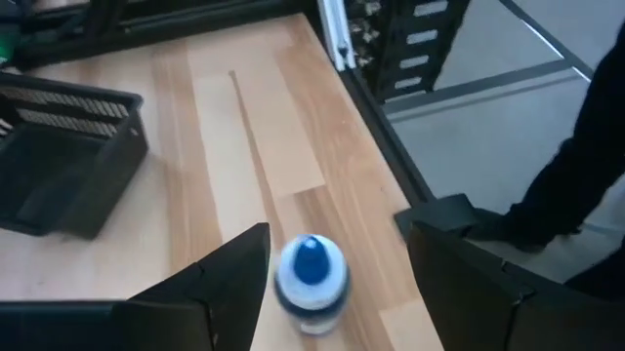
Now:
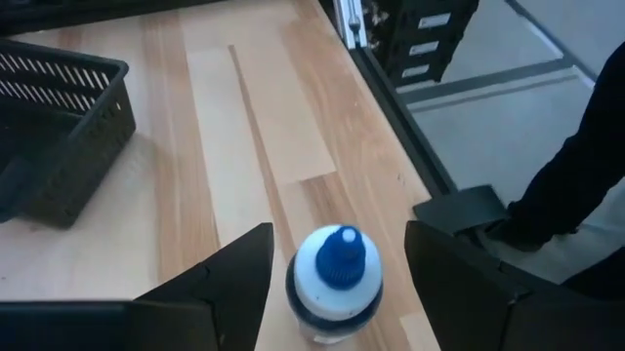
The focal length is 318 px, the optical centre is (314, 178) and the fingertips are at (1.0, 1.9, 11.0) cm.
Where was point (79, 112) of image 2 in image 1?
[100, 137]
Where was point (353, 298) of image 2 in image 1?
[323, 291]
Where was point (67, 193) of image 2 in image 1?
[93, 209]
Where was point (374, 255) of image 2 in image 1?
[338, 257]
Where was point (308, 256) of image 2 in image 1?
[286, 260]
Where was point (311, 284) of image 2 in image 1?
[289, 281]
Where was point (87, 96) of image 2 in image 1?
[107, 123]
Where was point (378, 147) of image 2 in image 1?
[363, 162]
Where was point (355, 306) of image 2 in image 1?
[326, 297]
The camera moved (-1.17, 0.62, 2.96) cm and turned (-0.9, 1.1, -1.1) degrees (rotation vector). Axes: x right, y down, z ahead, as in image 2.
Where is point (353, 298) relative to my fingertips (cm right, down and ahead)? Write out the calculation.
In image 1: (323, 291)
Lens distortion: small
Without the rotation = (323, 291) rotated by (0.9, -1.1, 1.1) degrees = (315, 285)
Shift in x = 315 - 353 = -38 px
Pixels from centre = 315 - 314 = 1 px
Depth = (focal length * move right - pixels from centre * move ahead) / shift = (318 * (-1.17) - 1 * 2.96) / (-38) = (-372.06 - 2.96) / (-38) = -375.02 / (-38) = 9.9 cm
Right of the camera = (x - centre x) * depth / focal length = (353 - 314) * 9.9 / 318 = 1.2 cm
Down from the camera = (y - centre y) * depth / focal length = (298 - 178) * 9.9 / 318 = 3.7 cm
From the fingertips = (right, down, depth) - fingertips = (1.2, 3.7, 9.9) - (1.0, 1.9, 11.0) = (0.2, 1.8, -1.1) cm
Between the fingers? maybe
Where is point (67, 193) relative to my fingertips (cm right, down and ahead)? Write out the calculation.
In image 1: (93, 209)
Lens distortion: small
Without the rotation = (93, 209) rotated by (0.9, -1.1, 1.1) degrees = (84, 200)
Shift in x = 84 - 67 = 17 px
Pixels from centre = 84 - 314 = -230 px
Depth = (focal length * move right - pixels from centre * move ahead) / shift = (318 * (-1.17) - (-230) * 2.96) / 17 = (-372.06 - (-680.8)) / 17 = 308.74 / 17 = 18.2 cm
Right of the camera: about -14.4 cm
Down from the camera: about 0.9 cm
From the fingertips = (right, down, depth) - fingertips = (-14.4, 0.9, 18.2) - (1.0, 1.9, 11.0) = (-15.4, -1.0, 7.2) cm
Between the fingers? no
